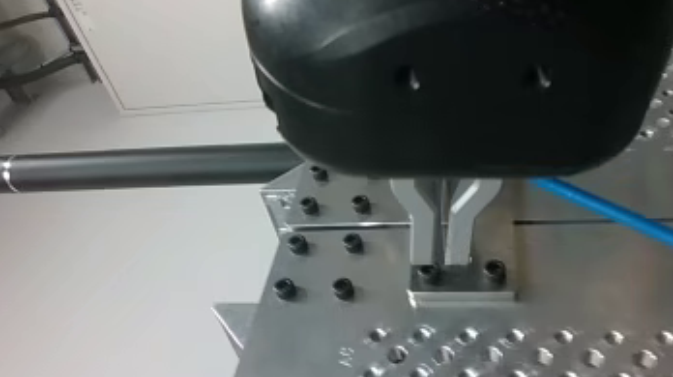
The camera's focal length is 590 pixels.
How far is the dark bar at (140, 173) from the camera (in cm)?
44.6
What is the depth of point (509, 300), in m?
0.267
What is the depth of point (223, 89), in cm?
168.1
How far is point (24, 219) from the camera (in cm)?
151.5
